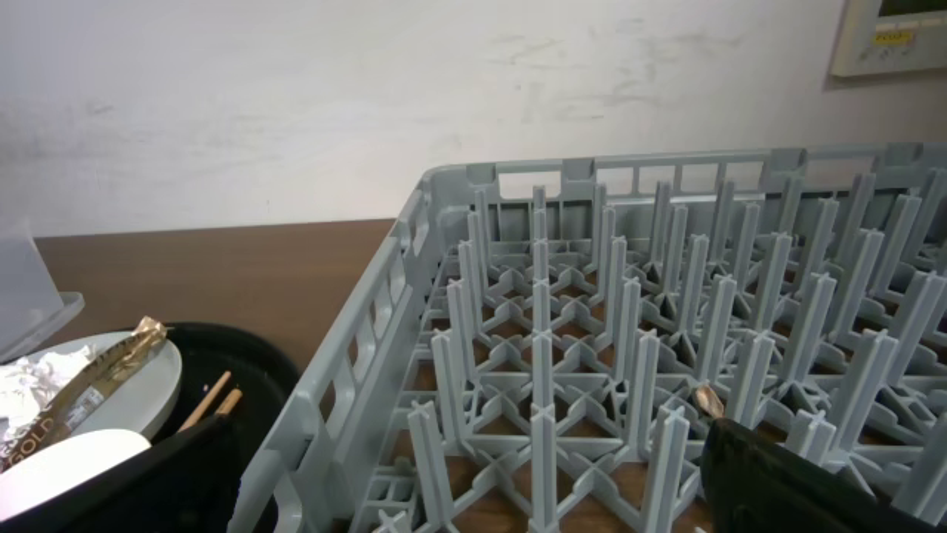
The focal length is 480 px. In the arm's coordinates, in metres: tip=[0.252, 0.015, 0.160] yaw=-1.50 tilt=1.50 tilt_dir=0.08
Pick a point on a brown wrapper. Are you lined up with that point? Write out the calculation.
Brown wrapper: at (113, 367)
Going straight down, the gripper lands: below the picture
Gap right in the picture ≈ -0.297 m
Gap up in the picture ≈ 0.222 m
Picture right, in the arm's axes = (cos(yaw), sin(yaw)) = (cos(-1.50), sin(-1.50)) = (0.071, -0.997)
Picture up, in the arm's axes = (-sin(yaw), cos(yaw)) = (0.997, 0.071)
Move = gap right · picture right + gap up · picture up = -0.297 · (0.071, -0.997) + 0.222 · (0.997, 0.071) = (0.200, 0.312) m
Goal = tip + move = (0.252, 0.015) + (0.200, 0.312) = (0.452, 0.327) m
Length of the move = √(0.200² + 0.312²) = 0.371 m
Lined up (within 0.02 m)? 0.371 ≥ 0.02, so no
